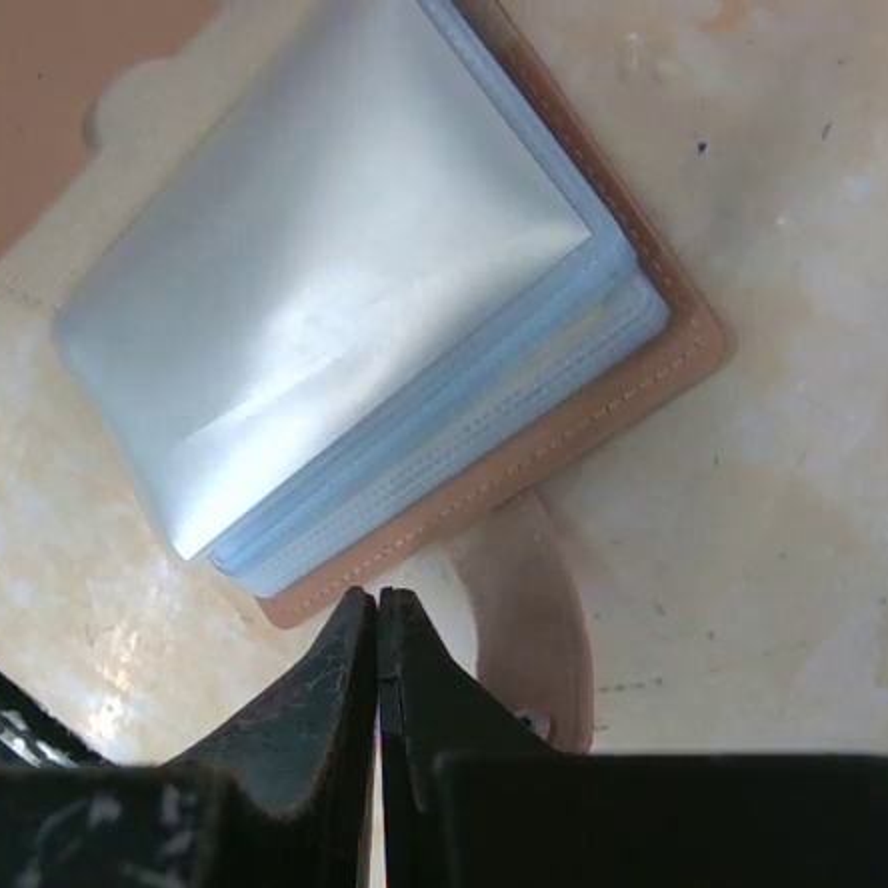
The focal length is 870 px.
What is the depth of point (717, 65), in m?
0.124
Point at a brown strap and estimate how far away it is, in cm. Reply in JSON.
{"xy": [509, 559], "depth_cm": 15.5}
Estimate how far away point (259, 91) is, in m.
0.142
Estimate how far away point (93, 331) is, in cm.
15.9
